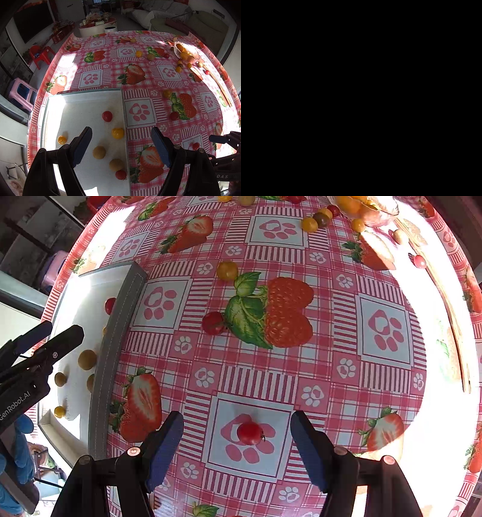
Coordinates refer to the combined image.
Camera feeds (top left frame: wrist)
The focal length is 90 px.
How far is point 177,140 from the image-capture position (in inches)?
6.82

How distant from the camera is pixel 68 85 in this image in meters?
0.264

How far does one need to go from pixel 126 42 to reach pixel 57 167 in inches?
20.27

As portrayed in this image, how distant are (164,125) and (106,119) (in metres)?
0.132

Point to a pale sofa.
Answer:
(168, 16)

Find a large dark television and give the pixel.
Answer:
(33, 21)

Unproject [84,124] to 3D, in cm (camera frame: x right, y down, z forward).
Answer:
(-8.6, 5.0, 20.0)

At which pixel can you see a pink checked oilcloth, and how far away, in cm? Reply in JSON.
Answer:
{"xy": [140, 93], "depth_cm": 23.4}

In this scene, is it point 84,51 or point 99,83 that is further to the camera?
point 84,51

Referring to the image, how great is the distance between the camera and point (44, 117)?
180 millimetres

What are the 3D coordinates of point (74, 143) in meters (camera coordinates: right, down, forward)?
(-0.044, 0.038, 0.073)

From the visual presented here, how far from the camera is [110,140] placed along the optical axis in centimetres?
18.3

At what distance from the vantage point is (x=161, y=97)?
22.6cm

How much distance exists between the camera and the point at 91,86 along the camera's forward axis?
253 mm

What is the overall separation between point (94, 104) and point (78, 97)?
47 millimetres

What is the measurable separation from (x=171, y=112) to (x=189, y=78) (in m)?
0.161

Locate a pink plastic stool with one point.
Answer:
(22, 93)

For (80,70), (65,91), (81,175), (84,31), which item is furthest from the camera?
(84,31)

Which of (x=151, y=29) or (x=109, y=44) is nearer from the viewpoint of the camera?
(x=109, y=44)

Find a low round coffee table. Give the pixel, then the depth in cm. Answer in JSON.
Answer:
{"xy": [98, 26], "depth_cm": 112.4}

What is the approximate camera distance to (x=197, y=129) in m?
0.177

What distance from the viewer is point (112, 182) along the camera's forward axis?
0.456 feet
